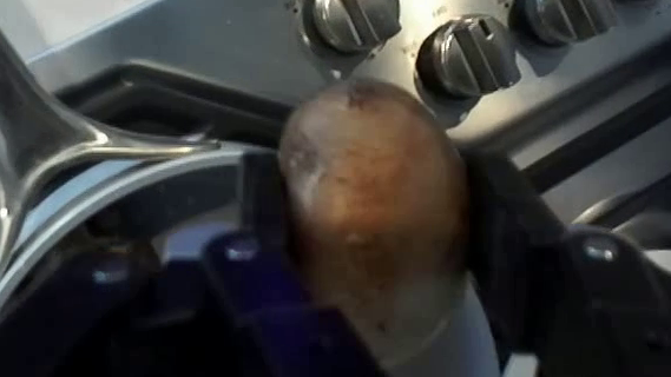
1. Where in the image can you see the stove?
x=228, y=30
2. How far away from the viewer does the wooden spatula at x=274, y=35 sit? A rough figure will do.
Wooden spatula not visible.
